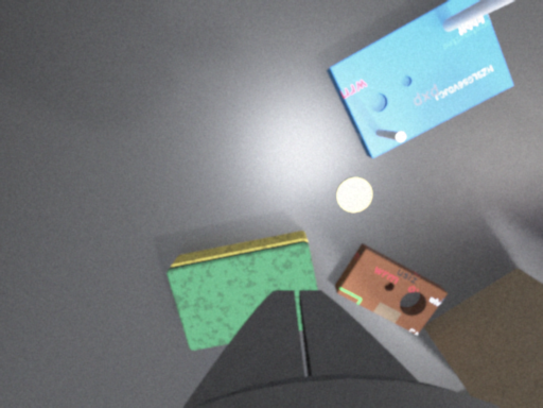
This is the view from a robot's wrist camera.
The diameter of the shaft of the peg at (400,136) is 0.004 metres.
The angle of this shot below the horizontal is 76 degrees.
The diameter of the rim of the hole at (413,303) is 0.017 metres.
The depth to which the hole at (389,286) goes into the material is 0.009 metres.
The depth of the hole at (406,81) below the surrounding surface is 0.003 metres.
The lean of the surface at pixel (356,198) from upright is 90 degrees.
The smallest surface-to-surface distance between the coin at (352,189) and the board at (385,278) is 0.022 metres.
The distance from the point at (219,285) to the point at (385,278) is 0.104 metres.
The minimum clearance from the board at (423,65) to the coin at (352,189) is 0.014 metres.
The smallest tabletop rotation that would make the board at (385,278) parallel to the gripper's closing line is 29 degrees.
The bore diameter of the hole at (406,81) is 0.006 metres.
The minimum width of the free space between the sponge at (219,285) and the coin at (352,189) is 0.028 metres.
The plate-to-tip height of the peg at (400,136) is 0.037 metres.
